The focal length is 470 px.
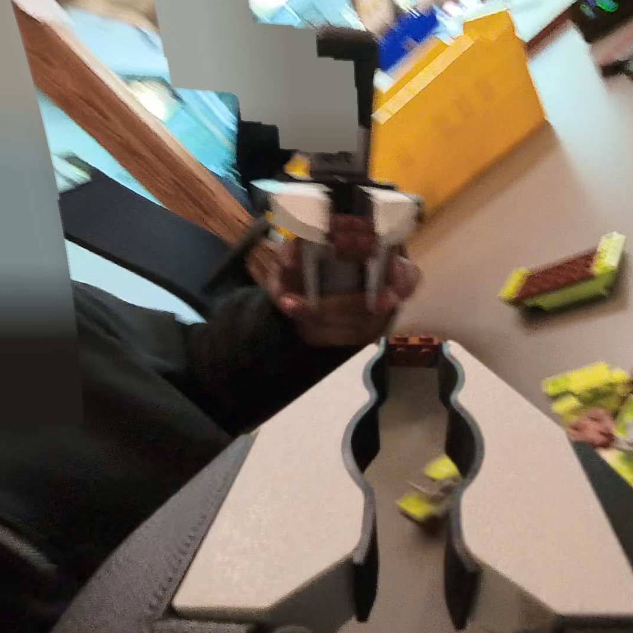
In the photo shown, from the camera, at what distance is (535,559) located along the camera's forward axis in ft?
0.20

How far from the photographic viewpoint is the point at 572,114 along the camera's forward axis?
423 millimetres

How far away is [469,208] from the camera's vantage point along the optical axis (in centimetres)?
43.4

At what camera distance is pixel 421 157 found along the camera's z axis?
0.47 metres

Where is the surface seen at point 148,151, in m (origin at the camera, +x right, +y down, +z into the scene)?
(-0.527, -0.534, 1.902)

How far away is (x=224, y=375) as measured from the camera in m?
0.40

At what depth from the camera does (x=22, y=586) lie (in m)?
0.21

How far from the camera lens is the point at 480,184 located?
1.508 feet

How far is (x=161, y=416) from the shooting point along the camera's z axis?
1.034 ft

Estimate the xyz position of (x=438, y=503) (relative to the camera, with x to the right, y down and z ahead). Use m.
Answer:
(0.054, 0.082, 0.187)

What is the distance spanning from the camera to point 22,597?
0.21 m
